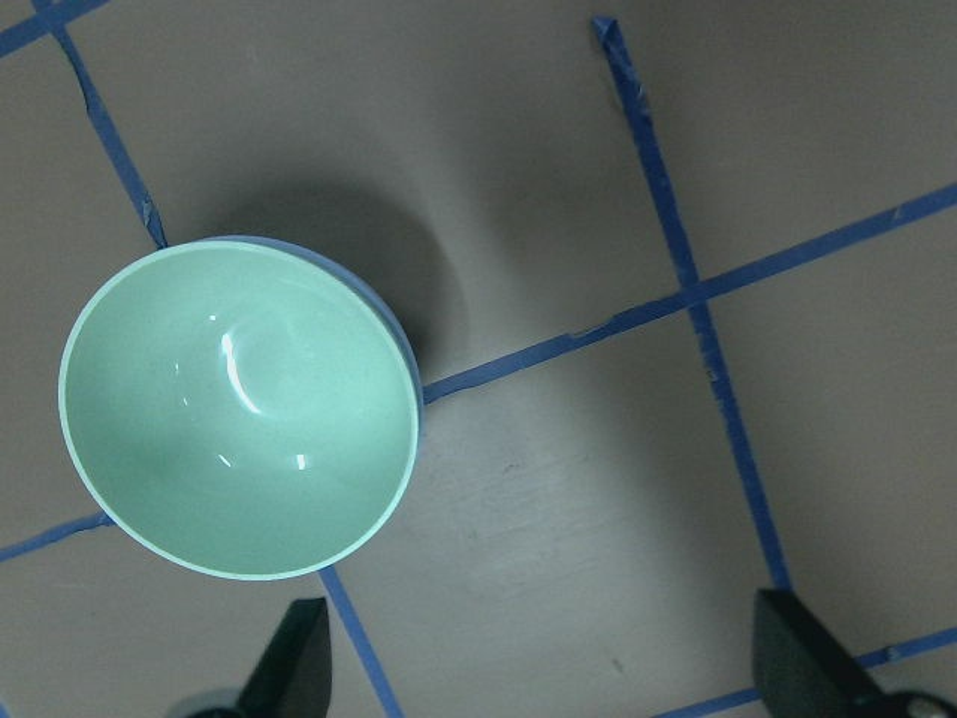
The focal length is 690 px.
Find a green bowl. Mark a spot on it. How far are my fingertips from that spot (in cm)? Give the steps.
Where the fingertips would meet: at (536, 610), depth ≈ 16.0 cm
Green bowl: at (241, 406), depth ≈ 35.8 cm
Forward = object depth − fingertip depth = 35.8 − 16.0 = 19.8 cm
Right of the fingertips ≈ -13.7 cm
Down from the fingertips ≈ -3.5 cm
Distance = √(forward² + right² + down²) = √(19.8² + (-13.7)² + (-3.5)²) = 24.3 cm
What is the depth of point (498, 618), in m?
0.402
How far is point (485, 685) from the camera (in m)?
0.414
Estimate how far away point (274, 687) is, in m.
0.112
